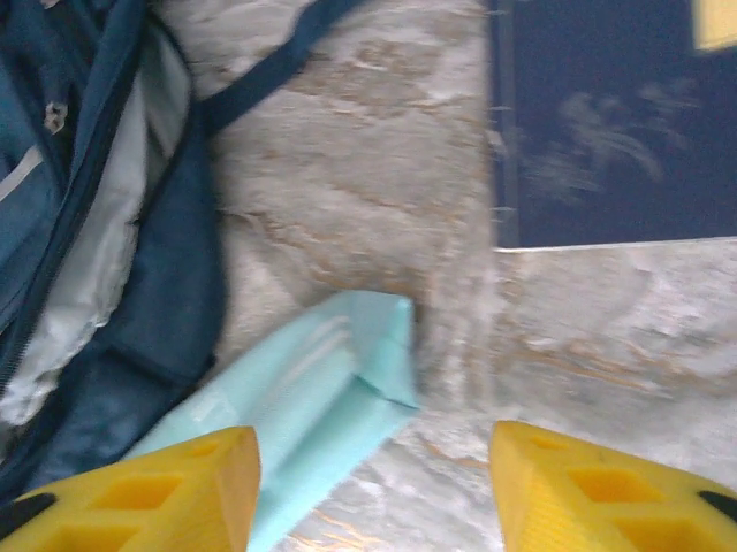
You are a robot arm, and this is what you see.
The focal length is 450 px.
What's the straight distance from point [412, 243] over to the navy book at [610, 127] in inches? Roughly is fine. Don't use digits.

four inches

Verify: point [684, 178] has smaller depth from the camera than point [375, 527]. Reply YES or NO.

YES

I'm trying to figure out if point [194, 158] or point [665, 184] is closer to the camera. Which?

point [665, 184]

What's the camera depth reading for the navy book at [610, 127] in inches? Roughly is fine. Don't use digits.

eight inches

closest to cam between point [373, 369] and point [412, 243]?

point [373, 369]

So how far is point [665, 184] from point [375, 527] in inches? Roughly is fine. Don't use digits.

eight inches

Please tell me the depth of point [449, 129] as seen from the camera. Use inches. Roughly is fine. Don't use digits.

nine inches

